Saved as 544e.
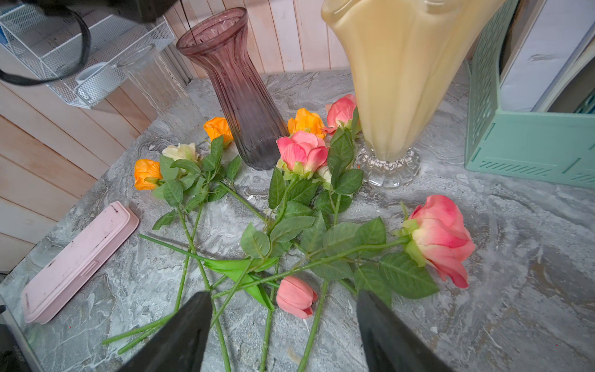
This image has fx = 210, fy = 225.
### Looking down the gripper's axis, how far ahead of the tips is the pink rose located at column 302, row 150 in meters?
0.211 metres.

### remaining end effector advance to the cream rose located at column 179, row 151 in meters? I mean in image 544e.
0.364 metres.

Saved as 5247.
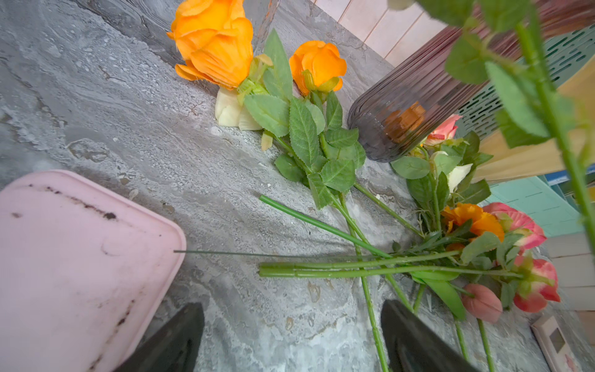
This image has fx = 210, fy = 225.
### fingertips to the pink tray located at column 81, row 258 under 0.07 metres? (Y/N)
N.

